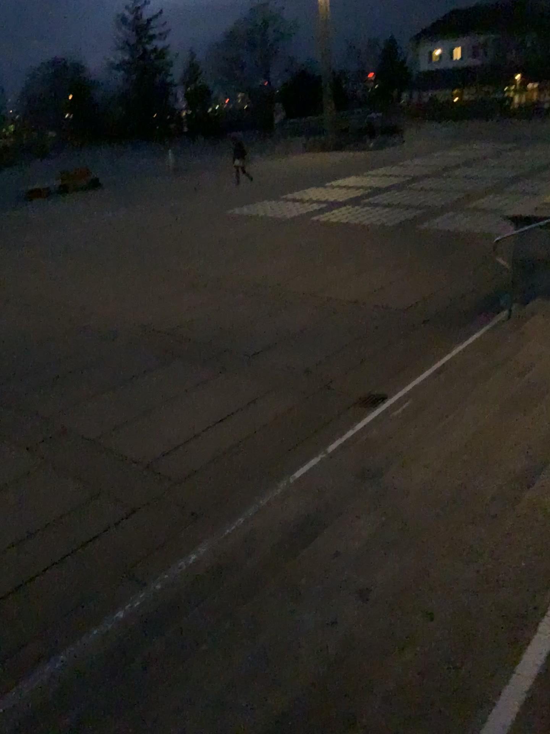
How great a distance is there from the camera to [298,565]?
2.92 metres

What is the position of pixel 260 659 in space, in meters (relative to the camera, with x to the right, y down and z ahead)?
(-0.05, 1.13, 2.30)

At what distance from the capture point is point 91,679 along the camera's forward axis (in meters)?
2.69

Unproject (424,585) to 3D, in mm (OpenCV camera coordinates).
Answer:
(569, 855, 2311)

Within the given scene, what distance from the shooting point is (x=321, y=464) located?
426 cm

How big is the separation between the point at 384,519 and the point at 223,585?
88cm

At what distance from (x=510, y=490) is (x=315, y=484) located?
146cm

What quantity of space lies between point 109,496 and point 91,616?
122 cm

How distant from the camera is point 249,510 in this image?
4012 mm

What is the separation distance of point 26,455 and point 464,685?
13.5ft

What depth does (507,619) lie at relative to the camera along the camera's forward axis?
1944mm

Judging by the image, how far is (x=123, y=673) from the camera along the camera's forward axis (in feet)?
8.61

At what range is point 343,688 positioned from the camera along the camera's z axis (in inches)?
76.6

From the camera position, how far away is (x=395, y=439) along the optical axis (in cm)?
414

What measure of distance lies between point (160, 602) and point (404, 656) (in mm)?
1643

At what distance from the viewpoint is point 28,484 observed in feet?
15.3

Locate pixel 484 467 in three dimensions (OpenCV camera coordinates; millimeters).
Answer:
(1066, 549, 3092)
